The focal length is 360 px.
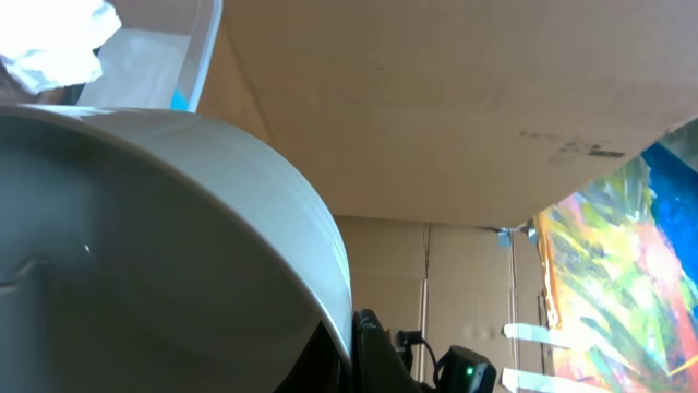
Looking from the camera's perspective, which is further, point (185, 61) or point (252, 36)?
point (252, 36)

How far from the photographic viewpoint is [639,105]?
1.894ft

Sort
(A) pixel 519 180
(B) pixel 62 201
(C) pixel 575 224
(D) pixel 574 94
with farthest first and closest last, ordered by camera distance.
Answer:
(C) pixel 575 224, (A) pixel 519 180, (D) pixel 574 94, (B) pixel 62 201

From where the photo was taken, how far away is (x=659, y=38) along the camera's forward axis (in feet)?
1.510

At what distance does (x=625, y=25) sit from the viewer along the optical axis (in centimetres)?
44.9

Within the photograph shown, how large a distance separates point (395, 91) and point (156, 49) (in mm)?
425

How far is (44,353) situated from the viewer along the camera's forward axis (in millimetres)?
110

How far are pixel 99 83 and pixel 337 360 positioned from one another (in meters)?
0.275

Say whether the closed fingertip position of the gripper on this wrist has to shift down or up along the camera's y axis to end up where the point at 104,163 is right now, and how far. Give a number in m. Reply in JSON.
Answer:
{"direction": "up", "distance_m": 0.044}

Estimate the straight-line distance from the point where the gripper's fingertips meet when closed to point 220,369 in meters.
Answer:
0.068

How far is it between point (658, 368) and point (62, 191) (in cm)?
153.6

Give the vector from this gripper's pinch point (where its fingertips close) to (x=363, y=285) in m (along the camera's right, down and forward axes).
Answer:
(0.046, 0.259, 1.096)

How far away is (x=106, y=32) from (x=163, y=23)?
0.039m

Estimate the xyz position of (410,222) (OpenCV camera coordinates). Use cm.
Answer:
(21.6, 8.6, 127.5)

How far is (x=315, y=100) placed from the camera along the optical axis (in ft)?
2.167

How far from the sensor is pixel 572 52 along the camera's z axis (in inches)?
19.57

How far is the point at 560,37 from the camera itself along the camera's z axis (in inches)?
18.70

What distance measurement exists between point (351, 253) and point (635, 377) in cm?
96.0

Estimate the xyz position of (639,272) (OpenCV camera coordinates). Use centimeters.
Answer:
(100.0, 25.6, 121.0)

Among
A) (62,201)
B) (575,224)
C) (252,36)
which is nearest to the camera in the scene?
(62,201)

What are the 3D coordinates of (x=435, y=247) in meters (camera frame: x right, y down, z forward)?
(0.299, 0.172, 1.244)

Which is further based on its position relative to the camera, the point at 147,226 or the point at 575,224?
the point at 575,224

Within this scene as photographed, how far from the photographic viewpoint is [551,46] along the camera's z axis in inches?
19.27

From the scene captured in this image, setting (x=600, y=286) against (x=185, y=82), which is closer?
(x=185, y=82)

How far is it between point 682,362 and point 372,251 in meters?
1.025

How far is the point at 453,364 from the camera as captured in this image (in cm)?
52.8

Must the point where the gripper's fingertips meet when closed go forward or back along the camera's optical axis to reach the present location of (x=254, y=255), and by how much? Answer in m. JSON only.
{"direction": "forward", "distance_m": 0.029}
